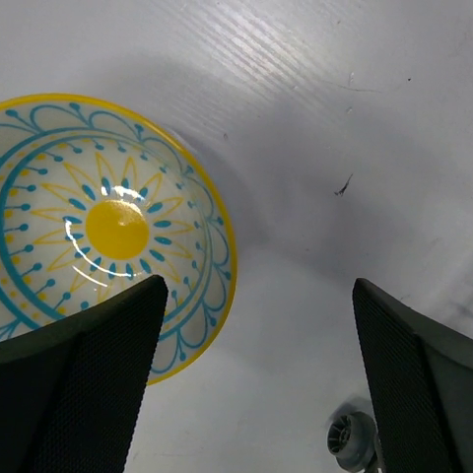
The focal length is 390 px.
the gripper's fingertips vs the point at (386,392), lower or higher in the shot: Higher
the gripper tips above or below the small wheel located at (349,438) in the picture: Above
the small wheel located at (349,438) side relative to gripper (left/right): Right
